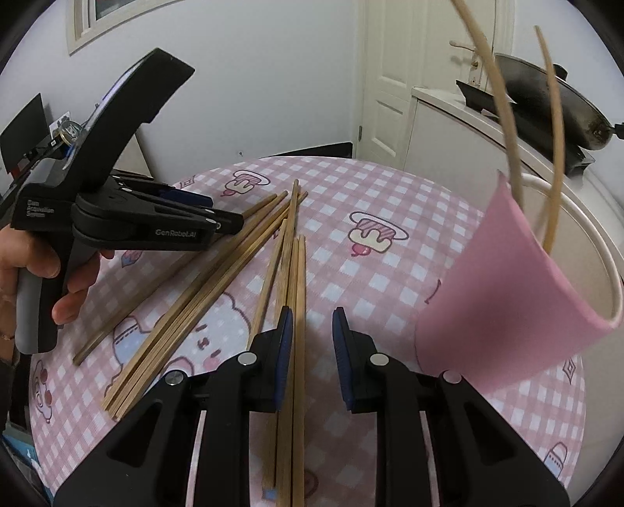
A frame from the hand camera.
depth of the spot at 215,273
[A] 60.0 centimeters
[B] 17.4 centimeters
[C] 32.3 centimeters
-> B
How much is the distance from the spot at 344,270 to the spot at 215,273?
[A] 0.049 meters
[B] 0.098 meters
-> B
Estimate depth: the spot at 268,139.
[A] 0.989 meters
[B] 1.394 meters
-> B
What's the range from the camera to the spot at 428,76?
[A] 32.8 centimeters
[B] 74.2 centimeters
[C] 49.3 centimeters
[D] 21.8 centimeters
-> B
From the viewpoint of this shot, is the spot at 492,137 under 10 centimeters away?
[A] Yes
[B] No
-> B
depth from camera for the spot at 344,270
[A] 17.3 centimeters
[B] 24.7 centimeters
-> A
